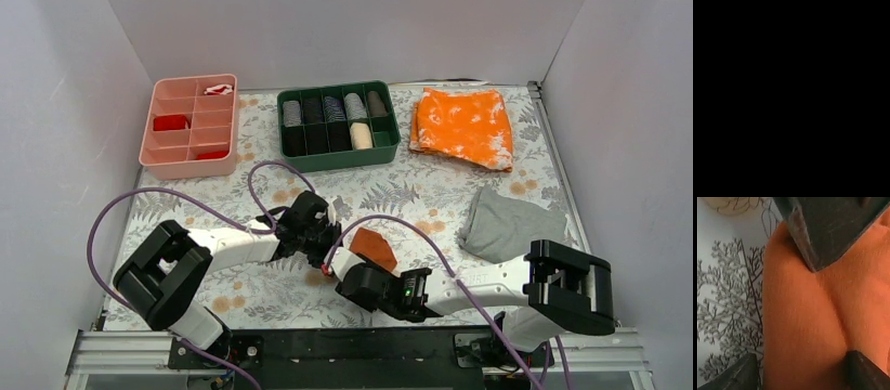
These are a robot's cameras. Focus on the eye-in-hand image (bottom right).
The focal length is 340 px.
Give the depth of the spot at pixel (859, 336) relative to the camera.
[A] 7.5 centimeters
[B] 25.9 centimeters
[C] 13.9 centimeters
[C] 13.9 centimeters
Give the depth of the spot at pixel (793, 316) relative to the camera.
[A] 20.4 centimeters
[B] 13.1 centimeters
[B] 13.1 centimeters
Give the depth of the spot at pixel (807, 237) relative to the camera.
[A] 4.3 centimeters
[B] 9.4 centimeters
[B] 9.4 centimeters
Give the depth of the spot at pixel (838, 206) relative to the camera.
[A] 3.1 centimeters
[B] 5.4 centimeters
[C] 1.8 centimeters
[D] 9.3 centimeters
[D] 9.3 centimeters
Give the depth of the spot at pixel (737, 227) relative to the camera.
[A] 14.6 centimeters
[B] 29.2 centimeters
[A] 14.6 centimeters
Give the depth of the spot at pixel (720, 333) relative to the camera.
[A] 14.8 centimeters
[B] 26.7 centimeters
[A] 14.8 centimeters
